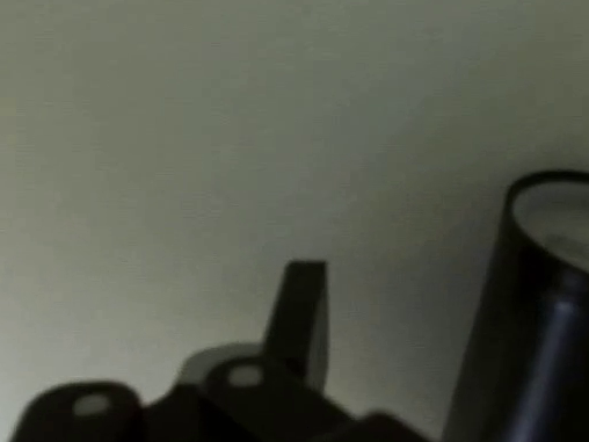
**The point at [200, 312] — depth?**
17cm

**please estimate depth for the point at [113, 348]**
17cm

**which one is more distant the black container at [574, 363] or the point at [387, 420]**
the black container at [574, 363]

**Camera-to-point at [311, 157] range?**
15cm

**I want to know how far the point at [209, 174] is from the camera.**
15cm

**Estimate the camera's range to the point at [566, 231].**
15cm

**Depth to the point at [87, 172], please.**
15cm

